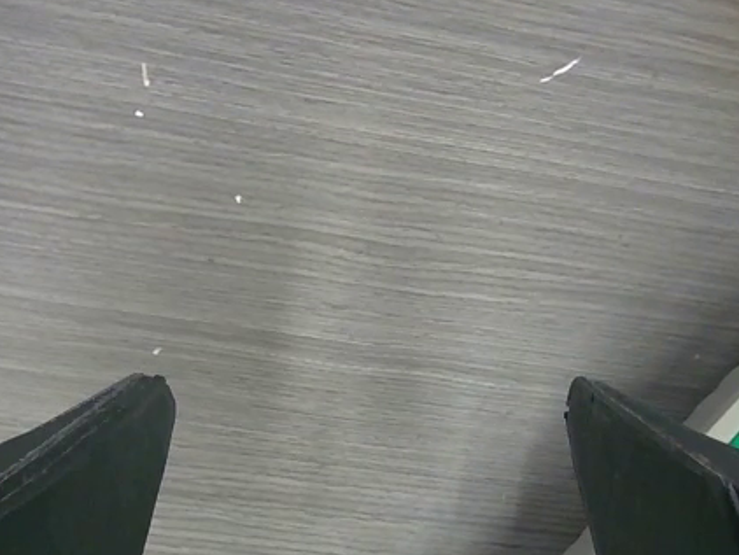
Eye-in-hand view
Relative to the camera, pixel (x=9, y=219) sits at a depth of 0.286 meters.
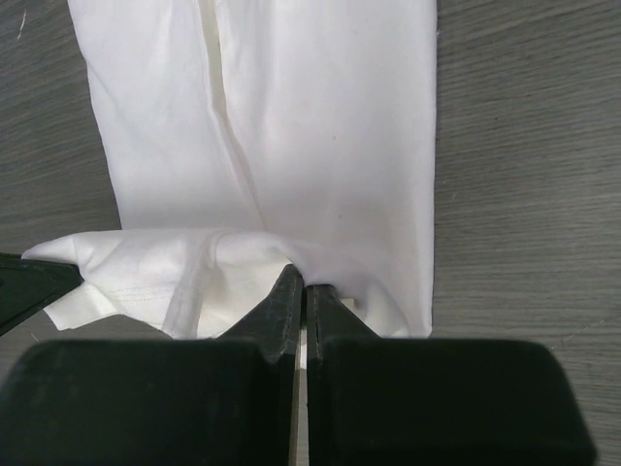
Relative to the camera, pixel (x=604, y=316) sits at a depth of 0.187 meters.
